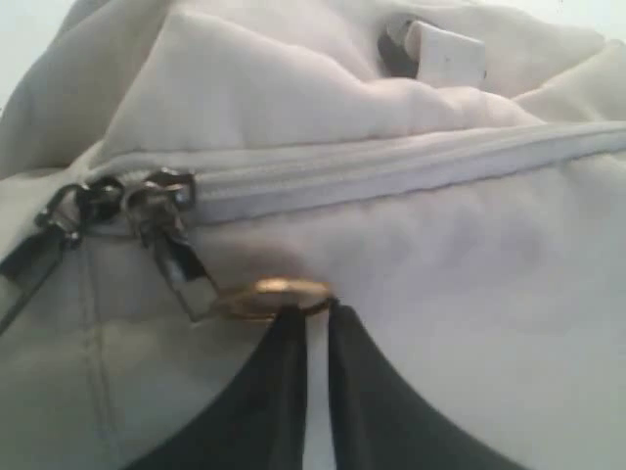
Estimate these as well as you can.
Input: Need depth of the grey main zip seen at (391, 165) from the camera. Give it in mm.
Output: 125 millimetres.
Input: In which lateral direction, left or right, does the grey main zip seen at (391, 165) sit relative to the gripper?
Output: Right.
